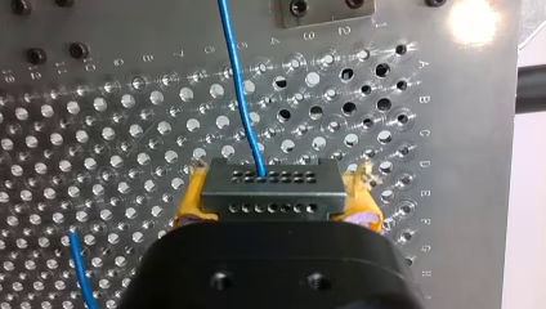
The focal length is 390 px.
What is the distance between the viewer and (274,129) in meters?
0.253

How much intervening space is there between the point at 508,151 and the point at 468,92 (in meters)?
0.048

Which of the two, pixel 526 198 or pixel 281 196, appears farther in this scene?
pixel 526 198

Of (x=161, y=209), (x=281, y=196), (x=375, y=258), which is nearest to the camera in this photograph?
(x=375, y=258)

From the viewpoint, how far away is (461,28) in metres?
0.229

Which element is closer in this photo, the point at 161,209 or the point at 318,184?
the point at 318,184

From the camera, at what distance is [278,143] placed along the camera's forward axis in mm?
257

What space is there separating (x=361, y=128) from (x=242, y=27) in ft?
0.322

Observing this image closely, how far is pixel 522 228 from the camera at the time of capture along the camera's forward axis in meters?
0.293

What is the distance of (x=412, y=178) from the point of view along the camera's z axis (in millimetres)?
267

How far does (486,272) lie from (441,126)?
11.8cm

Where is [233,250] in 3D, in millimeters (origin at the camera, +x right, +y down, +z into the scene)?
(-9, 18, 81)

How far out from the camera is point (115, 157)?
271 mm

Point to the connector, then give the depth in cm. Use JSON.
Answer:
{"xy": [271, 187], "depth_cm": 11.2}

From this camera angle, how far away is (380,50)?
0.774 ft

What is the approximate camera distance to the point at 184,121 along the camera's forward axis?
10.08 inches

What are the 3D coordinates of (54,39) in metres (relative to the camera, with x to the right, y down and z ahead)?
(-0.140, -0.080, 0.248)
